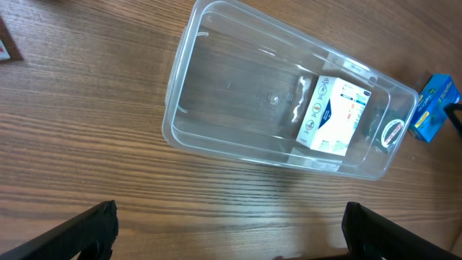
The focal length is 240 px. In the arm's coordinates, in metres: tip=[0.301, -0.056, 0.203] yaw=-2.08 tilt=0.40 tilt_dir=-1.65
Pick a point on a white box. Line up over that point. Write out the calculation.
White box: at (341, 98)
Where the gripper would land: (168, 109)
Error right in the picture: about 0.232 m
Error up in the picture: about 0.009 m
Picture right, in the arm's axes = (cos(yaw), sin(yaw)) = (cos(-2.08), sin(-2.08)) = (-0.487, -0.873)
Picture up, in the arm's axes = (-sin(yaw), cos(yaw)) = (0.873, -0.487)
Move = error right * picture right + error up * picture up = 0.232 * (-0.487, -0.873) + 0.009 * (0.873, -0.487) = (-0.105, -0.207) m
New position = tip + move = (0.301, -0.056) + (-0.105, -0.207) = (0.196, -0.263) m
Distance to move = sqrt((-0.105)^2 + (-0.207)^2) = 0.232 m
Lined up to begin with (within 0.02 m)? 0.232 >= 0.02, so no
